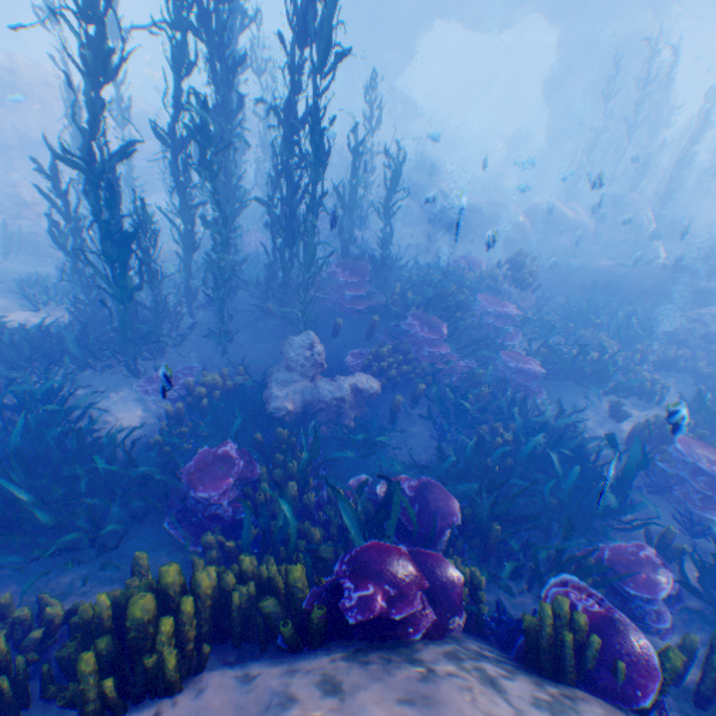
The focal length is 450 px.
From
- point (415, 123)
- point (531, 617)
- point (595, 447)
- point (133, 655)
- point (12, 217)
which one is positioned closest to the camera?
point (133, 655)

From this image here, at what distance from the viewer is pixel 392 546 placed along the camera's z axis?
429cm

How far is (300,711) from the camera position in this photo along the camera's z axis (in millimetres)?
2879

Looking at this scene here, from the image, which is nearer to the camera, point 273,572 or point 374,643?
point 374,643

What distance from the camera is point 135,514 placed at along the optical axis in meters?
6.45

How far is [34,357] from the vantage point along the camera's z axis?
8.71 metres

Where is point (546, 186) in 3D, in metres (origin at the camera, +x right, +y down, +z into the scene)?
(12.89, -11.87, 32.05)

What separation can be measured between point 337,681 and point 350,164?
33.8ft

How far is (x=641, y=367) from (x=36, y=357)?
14.0m

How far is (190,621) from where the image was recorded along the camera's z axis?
12.9 feet

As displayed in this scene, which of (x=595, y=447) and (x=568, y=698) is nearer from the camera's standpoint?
(x=568, y=698)

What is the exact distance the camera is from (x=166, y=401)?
348 inches

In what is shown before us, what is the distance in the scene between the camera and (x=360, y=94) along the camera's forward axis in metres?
34.2

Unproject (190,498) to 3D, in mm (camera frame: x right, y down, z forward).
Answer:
(-2421, 2016, 6361)

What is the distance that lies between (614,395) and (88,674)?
11.0 meters

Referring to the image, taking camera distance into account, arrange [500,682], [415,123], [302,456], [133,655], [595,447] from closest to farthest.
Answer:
[500,682] → [133,655] → [302,456] → [595,447] → [415,123]

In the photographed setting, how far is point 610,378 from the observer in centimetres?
1166

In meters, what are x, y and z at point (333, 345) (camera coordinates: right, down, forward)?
(-0.60, -0.28, 10.31)

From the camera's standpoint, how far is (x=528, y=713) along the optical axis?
10.1 feet

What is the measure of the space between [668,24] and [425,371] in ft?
115

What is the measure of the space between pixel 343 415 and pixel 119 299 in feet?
15.1

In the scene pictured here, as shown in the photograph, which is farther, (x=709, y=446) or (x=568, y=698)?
(x=709, y=446)

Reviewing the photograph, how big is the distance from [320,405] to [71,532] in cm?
437
